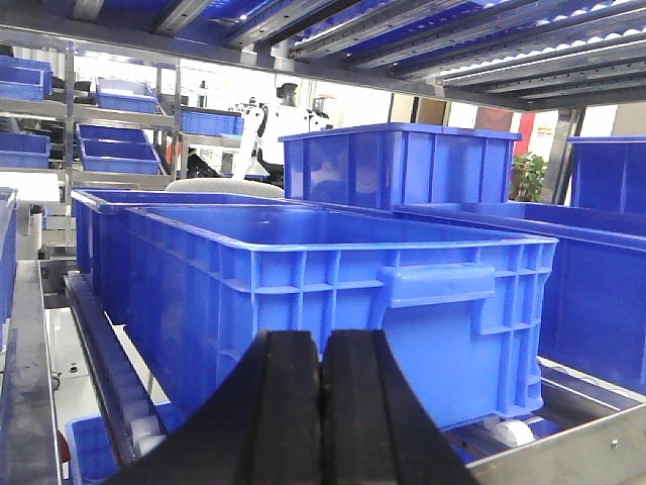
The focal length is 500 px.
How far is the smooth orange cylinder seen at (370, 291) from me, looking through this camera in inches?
Can't see any smooth orange cylinder.
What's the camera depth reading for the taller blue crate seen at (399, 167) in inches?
35.5 inches.
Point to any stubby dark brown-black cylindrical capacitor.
Stubby dark brown-black cylindrical capacitor not visible.
